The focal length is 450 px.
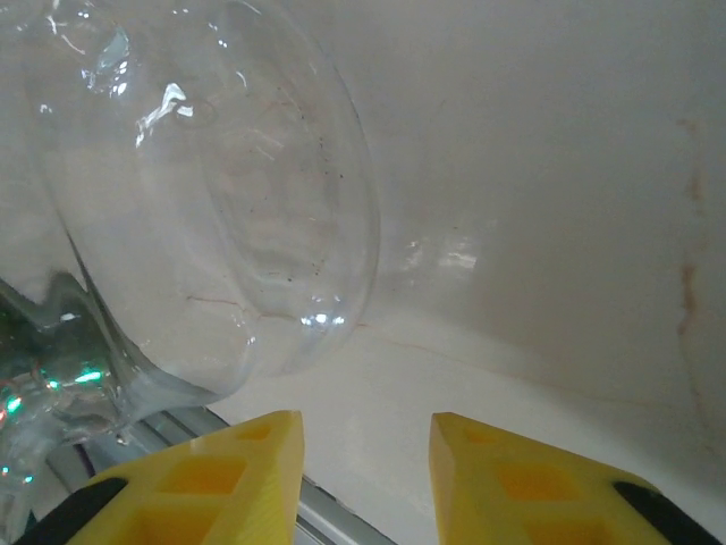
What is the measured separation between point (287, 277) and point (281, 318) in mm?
18

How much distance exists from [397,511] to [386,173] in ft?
0.38

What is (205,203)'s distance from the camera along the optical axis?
160mm

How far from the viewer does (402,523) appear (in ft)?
0.50

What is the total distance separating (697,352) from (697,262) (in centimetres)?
1.7

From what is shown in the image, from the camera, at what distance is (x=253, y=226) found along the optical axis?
0.484 ft

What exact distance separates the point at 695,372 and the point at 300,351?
0.11 meters

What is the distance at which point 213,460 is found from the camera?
2.79 inches

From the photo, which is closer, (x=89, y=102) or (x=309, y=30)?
(x=309, y=30)

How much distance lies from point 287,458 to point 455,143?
6.9 centimetres

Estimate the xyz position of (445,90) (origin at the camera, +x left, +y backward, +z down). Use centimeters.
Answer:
(-1.7, -9.0, -3.7)

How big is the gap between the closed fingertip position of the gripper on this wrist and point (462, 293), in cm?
3.8

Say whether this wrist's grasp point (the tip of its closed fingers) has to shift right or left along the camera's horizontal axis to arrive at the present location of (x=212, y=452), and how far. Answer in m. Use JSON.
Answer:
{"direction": "left", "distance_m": 0.025}

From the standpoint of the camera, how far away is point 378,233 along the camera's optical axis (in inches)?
4.48

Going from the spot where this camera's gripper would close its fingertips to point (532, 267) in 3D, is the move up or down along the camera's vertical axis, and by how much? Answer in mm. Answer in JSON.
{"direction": "up", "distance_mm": 35}

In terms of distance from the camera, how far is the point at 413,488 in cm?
14.2

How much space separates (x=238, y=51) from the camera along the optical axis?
12.2 cm

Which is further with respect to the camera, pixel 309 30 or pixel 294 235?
pixel 294 235

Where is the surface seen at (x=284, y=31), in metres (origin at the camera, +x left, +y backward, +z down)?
(0.019, -0.110, -0.060)

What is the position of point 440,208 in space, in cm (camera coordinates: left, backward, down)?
(-1.8, -10.0, -1.4)

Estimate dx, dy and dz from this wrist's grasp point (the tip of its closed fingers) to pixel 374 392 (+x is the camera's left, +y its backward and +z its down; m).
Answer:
(-0.003, -0.043, 0.003)

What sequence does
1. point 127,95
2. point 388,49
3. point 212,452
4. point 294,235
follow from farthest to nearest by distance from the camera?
point 127,95, point 294,235, point 388,49, point 212,452

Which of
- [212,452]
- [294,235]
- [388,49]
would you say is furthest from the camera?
[294,235]

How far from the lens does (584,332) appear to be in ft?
0.29

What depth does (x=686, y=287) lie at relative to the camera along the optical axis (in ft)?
0.25

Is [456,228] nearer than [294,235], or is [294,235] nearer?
[456,228]

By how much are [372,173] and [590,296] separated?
0.182 ft
